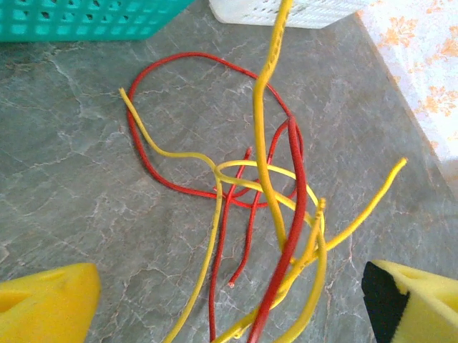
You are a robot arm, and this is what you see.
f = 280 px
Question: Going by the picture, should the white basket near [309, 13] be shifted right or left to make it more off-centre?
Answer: right

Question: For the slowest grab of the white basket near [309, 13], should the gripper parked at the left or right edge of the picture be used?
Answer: left

